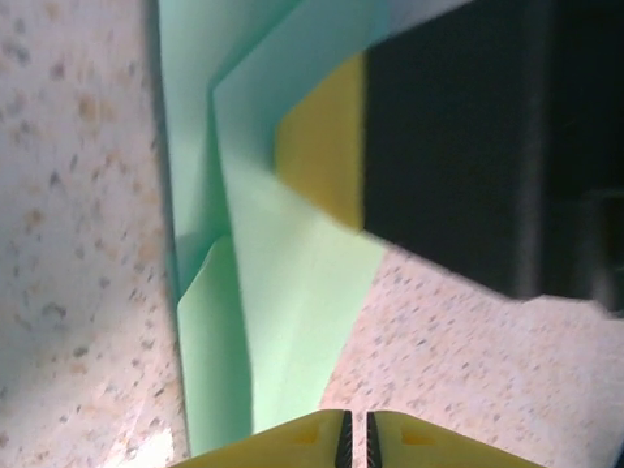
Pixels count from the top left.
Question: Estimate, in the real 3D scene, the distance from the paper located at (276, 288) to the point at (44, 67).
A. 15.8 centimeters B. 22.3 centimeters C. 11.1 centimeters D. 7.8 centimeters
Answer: D.

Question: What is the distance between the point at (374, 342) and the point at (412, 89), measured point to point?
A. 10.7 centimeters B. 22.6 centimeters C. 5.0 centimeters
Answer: A.

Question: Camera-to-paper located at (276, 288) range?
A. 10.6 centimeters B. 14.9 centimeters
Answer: B.

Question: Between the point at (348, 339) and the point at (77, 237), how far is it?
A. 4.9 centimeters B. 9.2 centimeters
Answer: B.

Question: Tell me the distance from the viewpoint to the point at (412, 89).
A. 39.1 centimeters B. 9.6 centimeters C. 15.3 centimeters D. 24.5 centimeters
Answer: B.

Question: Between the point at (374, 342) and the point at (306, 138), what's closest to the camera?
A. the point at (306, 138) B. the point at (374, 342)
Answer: A.

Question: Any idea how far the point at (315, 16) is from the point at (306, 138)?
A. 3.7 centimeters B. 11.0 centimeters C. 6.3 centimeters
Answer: C.

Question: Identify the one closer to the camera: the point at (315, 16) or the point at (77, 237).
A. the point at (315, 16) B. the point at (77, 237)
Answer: B.

